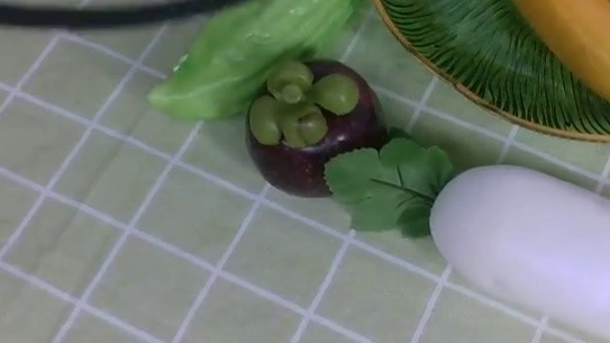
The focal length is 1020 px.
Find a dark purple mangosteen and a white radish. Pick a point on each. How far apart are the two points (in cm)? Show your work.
Dark purple mangosteen: pixel (313, 119), depth: about 43.9 cm
White radish: pixel (554, 249), depth: about 41.8 cm
Difference in the image plane: about 11.3 cm
Depth difference = 43.9 - 41.8 = 2.1 cm
Distance = sqrt(difference in the image plane^2 + depth difference^2) = sqrt(11.3^2 + 2.1^2) = 11.5 cm
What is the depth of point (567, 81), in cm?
50.5
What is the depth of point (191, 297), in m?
0.463
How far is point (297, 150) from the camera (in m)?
0.445
